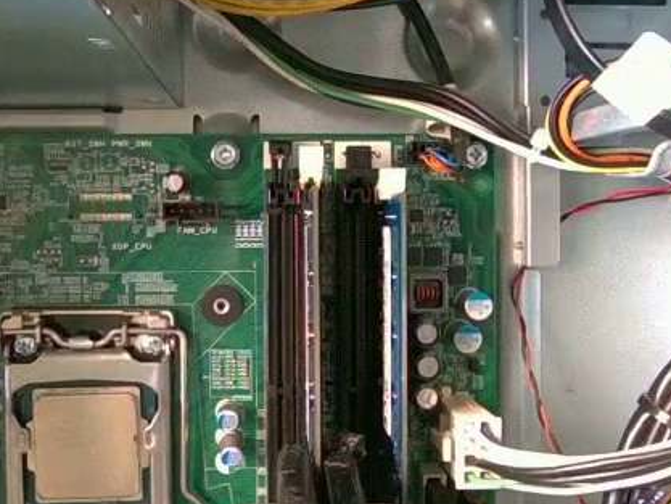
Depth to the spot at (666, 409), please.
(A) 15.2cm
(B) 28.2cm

(A)

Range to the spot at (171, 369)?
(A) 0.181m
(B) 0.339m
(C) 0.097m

(A)

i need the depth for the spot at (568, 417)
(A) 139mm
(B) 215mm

(B)

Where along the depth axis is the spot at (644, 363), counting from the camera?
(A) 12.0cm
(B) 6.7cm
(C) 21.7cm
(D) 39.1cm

(C)

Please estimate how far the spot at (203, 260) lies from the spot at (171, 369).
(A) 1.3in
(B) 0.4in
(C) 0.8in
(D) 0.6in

(A)

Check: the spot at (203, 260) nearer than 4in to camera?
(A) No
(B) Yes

(A)

